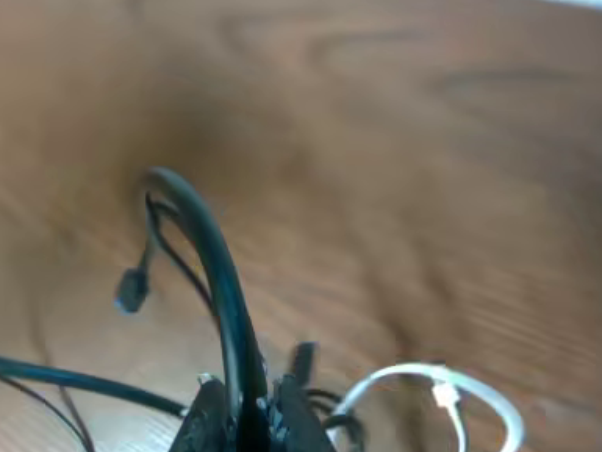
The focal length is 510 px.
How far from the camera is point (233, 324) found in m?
0.090

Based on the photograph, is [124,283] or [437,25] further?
[437,25]

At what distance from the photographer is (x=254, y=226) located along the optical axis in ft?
1.347

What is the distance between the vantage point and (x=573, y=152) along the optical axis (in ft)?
1.306

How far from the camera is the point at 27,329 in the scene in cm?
40.7

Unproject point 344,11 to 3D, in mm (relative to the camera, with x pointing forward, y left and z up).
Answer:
(459, -37, 188)

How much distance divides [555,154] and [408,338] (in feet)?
0.575

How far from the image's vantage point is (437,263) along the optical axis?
0.385m

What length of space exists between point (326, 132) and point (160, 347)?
0.221 meters

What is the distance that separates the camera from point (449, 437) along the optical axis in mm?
350

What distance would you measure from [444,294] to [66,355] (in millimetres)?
302

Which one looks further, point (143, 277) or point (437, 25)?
point (437, 25)

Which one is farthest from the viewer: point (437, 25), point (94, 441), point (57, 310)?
point (437, 25)

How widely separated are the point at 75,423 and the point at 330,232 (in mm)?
252

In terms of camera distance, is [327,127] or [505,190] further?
[327,127]

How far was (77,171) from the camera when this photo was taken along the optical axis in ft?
1.464

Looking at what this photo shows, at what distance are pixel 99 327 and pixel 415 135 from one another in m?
0.299

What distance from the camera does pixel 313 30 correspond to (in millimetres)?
458

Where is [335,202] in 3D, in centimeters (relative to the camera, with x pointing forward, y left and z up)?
(40.9, -2.6, 1.8)

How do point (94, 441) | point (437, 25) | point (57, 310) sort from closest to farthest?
1. point (94, 441)
2. point (57, 310)
3. point (437, 25)

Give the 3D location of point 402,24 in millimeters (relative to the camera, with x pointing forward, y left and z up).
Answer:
(448, -84, 170)

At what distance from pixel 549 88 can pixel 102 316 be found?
15.59 inches

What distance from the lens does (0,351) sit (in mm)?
404
